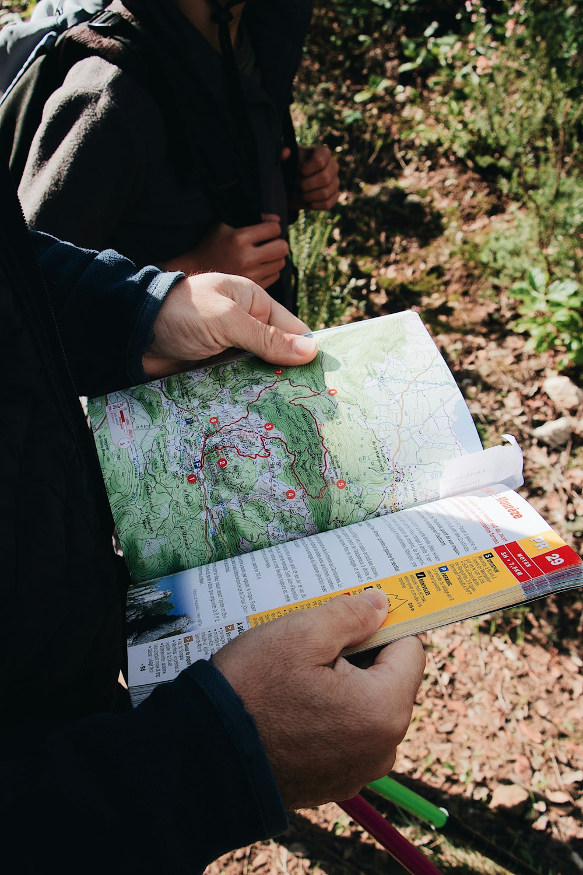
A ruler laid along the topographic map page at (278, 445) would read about 7.7 inches.
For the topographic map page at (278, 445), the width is 3.9 inches.
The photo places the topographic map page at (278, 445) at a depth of 14.2 inches.
